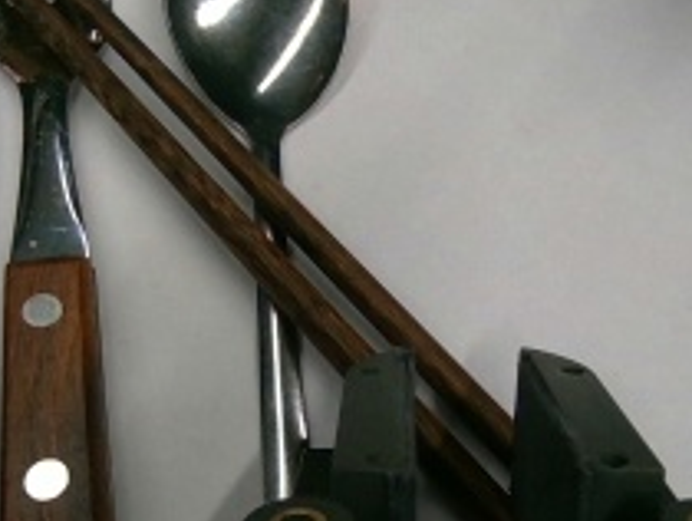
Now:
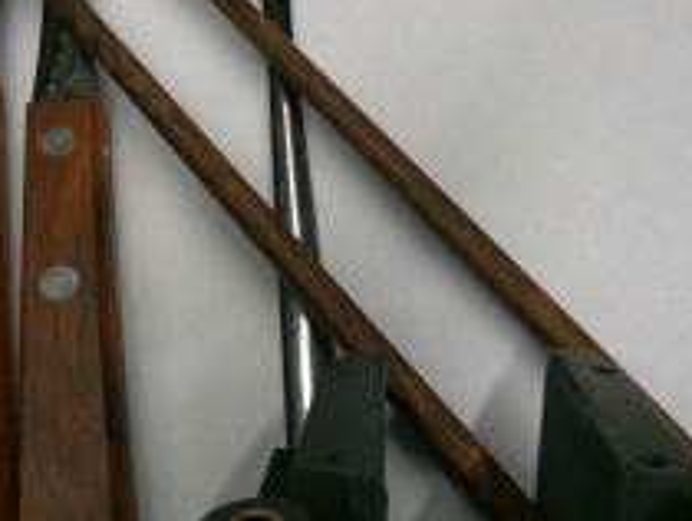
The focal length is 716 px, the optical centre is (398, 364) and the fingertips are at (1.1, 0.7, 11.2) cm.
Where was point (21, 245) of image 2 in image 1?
out of view
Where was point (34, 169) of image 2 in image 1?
[15, 343]
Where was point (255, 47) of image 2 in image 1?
[245, 190]
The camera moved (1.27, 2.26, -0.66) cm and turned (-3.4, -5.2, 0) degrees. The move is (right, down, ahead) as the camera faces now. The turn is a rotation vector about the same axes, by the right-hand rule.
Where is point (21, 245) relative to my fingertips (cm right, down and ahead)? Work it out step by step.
Match in image 1: out of view, so can't triangulate
Depth by eye ≈ 12.1 cm
Right of the camera = (x - centre x) × depth / focal length = (21 - 398) × 12.1 / 716 = -6.4 cm
Down from the camera = (y - centre y) × depth / focal length = (245 - 364) × 12.1 / 716 = -2.0 cm
Offset = (right, down, depth) - fingertips = (-6.4, -2.0, 12.1) - (1.1, 0.7, 11.2) = (-7.5, -2.7, 0.9) cm
Would closing now pinch that exact spot? no
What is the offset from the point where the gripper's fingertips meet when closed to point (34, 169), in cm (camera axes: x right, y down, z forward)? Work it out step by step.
Match in image 1: (15, 343)
Lens distortion: small
Without the rotation = (15, 343) rotated by (3.4, 5.2, 0) degrees = (94, 302)
Parallax in y = 302 - 169 = 133 px
Pixels from centre = 302 - 364 = -62 px
Depth = (focal length × move down - pixels from centre × move ahead) / parallax = (716 × 2.26 - (-62) × (-0.66)) / 133 = (1618.16 - 40.92) / 133 = 1577.24 / 133 = 11.9 cm
Right of the camera = (x - centre x) × depth / focal length = (34 - 398) × 11.9 / 716 = -6.0 cm
Down from the camera = (y - centre y) × depth / focal length = (169 - 364) × 11.9 / 716 = -3.2 cm
Offset = (right, down, depth) - fingertips = (-6.0, -3.2, 11.9) - (1.1, 0.7, 11.2) = (-7.1, -3.9, 0.7) cm
Would closing now pinch that exact spot? no
